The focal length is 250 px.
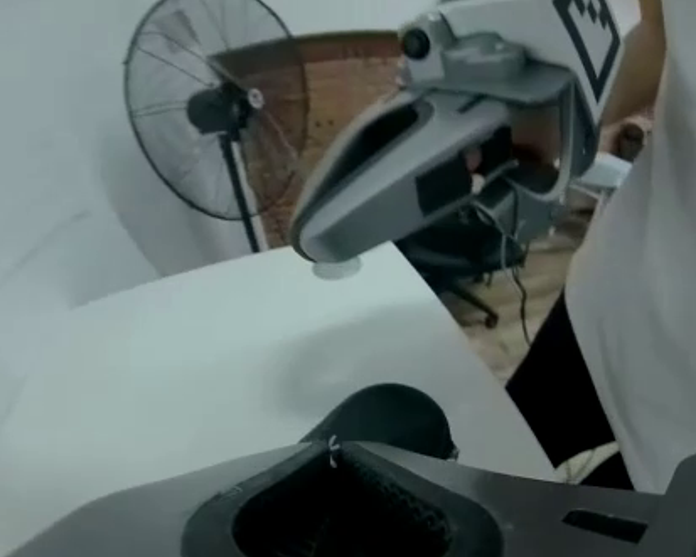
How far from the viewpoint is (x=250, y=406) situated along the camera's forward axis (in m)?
0.178

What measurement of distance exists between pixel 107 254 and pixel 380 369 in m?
0.651

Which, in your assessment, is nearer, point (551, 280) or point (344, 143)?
point (344, 143)

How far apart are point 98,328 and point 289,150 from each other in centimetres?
98.5

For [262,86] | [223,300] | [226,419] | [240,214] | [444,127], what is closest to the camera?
[444,127]

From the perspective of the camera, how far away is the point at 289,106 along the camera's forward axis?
940 mm

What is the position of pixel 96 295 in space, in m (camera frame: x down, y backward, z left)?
(0.015, -0.396, 0.526)

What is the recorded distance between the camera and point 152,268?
2.060 ft

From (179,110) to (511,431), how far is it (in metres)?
1.016

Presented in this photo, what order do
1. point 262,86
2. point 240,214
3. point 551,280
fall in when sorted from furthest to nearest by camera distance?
point 551,280 > point 240,214 > point 262,86

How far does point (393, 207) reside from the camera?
9.8cm

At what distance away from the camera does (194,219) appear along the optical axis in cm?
99.3

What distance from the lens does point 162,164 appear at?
0.515 m

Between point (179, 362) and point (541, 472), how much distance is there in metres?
0.323

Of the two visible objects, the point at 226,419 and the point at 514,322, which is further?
the point at 514,322

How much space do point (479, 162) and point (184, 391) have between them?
0.269m

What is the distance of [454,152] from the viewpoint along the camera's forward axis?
0.087 meters

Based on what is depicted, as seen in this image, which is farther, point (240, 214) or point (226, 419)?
point (240, 214)

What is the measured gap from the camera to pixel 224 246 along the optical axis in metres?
1.285

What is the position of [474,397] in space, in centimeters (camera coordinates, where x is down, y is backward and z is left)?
(8.8, -17.0, -9.7)

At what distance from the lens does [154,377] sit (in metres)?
0.203

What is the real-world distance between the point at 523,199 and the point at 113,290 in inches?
27.96

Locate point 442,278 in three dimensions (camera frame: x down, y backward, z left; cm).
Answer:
(-0.6, -99.5, -37.5)
